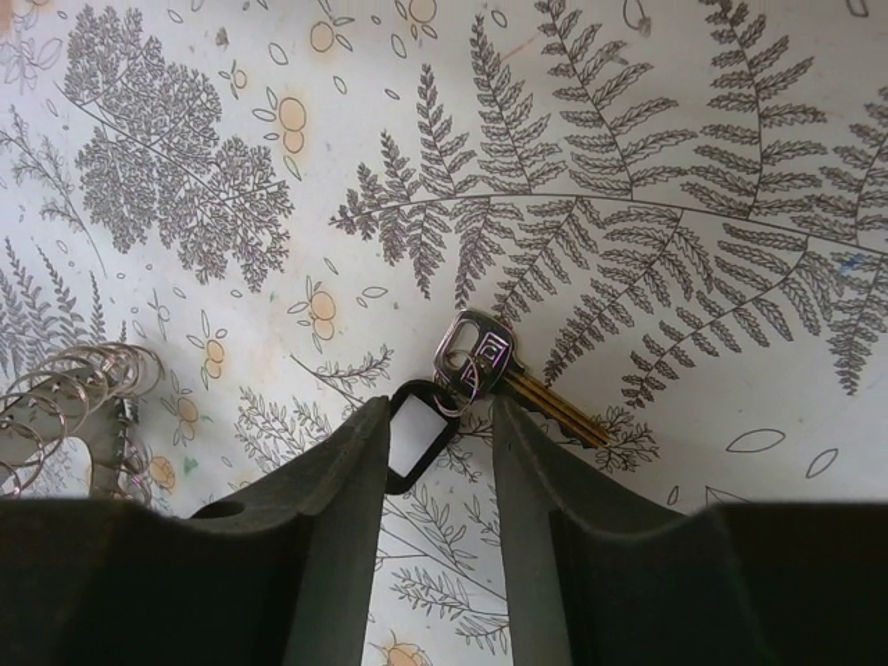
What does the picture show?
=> A dark two-fingered gripper is over a key with a black-edged tag on a fern-patterned surface, with a metal spiral coil at the left.
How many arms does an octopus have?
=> Eight arms.
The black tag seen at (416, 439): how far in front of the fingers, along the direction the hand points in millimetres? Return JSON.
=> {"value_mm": 5}
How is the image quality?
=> The image is a little soft and grainy, with dim, uneven lighting.
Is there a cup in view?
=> No, there's no cup.
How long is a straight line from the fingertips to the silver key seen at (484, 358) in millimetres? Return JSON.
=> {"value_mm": 19}
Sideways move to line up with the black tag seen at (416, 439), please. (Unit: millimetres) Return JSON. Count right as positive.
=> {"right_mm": -7}
